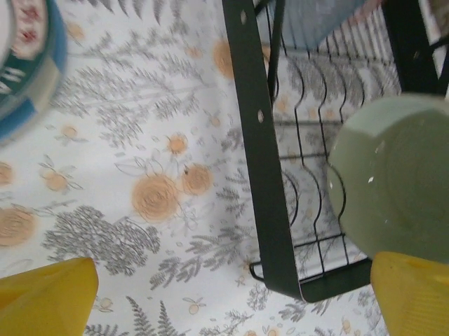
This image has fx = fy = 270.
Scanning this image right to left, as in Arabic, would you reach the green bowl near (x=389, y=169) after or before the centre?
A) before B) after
A
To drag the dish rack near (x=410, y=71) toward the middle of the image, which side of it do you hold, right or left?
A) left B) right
A
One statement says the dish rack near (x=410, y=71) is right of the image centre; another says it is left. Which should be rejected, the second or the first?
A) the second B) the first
A
